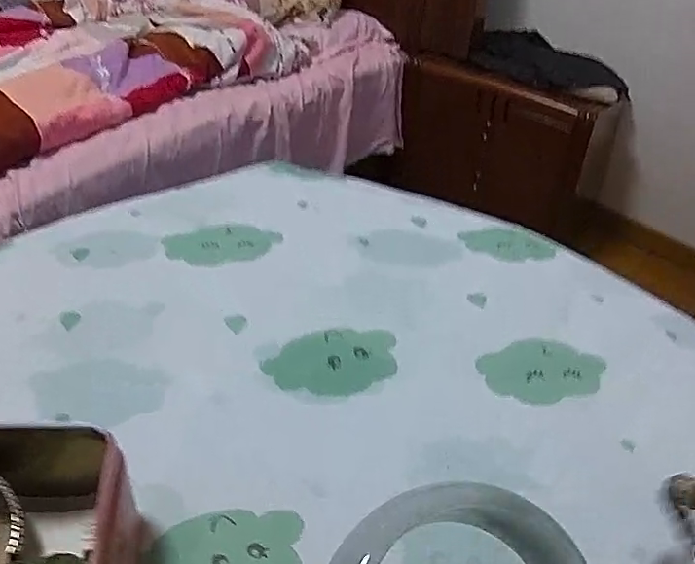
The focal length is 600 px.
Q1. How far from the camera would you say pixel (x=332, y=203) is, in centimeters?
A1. 41.1 centimeters from the camera.

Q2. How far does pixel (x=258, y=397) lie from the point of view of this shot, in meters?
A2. I'd say 0.265 meters.

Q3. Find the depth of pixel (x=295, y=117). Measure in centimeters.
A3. Depth: 127.7 centimeters.

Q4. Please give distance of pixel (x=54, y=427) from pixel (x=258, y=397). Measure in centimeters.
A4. About 10.2 centimeters, straight-line.

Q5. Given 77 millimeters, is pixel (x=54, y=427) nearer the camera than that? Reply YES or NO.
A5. NO

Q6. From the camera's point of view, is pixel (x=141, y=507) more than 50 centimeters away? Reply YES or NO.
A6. NO

